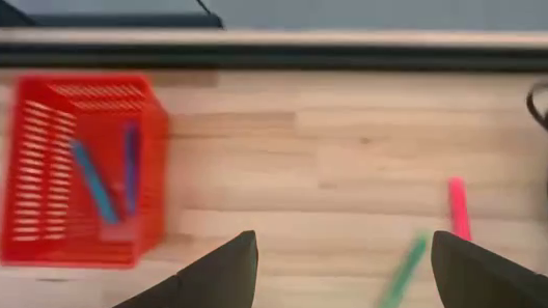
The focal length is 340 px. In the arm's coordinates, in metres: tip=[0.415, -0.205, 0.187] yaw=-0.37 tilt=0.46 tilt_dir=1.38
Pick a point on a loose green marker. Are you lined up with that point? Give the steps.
Loose green marker: pixel (401, 279)
Going straight down, the gripper lands at: (345, 229)
Gap right in the image ≈ 0.048 m
Gap up in the image ≈ -0.043 m
Image right, in the arm's axes = (cos(yaw), sin(yaw)) = (cos(-0.37), sin(-0.37)) = (0.932, -0.362)
Image up, in the arm's axes = (-sin(yaw), cos(yaw)) = (0.362, 0.932)
Move = gap right × image right + gap up × image up = 0.048 × (0.932, -0.362) + (-0.043) × (0.362, 0.932) = (0.029, -0.057) m
New position = tip + move = (0.415, -0.205) + (0.029, -0.057) = (0.444, -0.262) m
Length of the move = √(0.029² + (-0.057)²) = 0.064 m
Lined up (within 0.02 m)? 0.064 ≥ 0.02, so no
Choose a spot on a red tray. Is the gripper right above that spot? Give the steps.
Red tray: pixel (37, 176)
Going straight down, the gripper lands at: (345, 229)
Gap right in the image ≈ -0.260 m
Gap up in the image ≈ 0.044 m
Image right, in the arm's axes = (cos(yaw), sin(yaw)) = (cos(-0.37), sin(-0.37)) = (0.932, -0.362)
Image up, in the arm's axes = (-sin(yaw), cos(yaw)) = (0.362, 0.932)
Move = gap right × image right + gap up × image up = -0.260 × (0.932, -0.362) + 0.044 × (0.362, 0.932) = (-0.226, 0.135) m
New position = tip + move = (0.415, -0.205) + (-0.226, 0.135) = (0.189, -0.070) m
Length of the move = √((-0.226)² + 0.135²) = 0.263 m
Lined up (within 0.02 m)? 0.263 ≥ 0.02, so no
